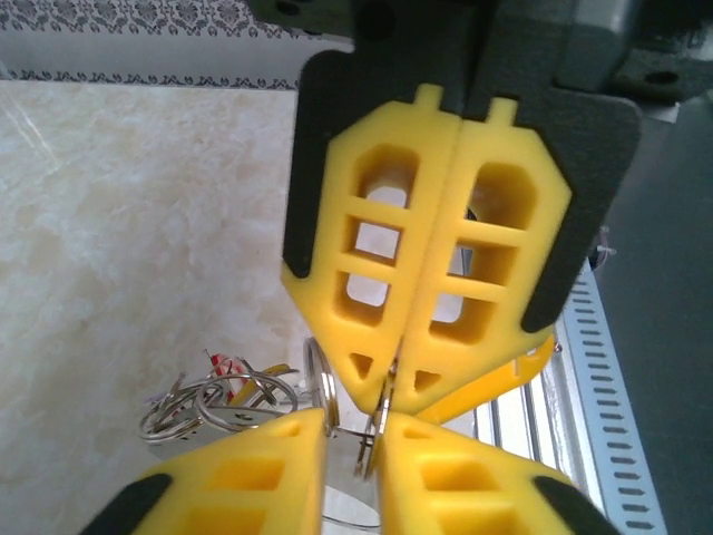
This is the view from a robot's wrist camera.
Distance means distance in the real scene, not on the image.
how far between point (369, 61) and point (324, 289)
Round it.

4 cm

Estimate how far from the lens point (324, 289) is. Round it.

8 cm

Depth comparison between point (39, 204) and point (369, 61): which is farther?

point (39, 204)

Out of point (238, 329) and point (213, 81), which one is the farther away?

point (213, 81)

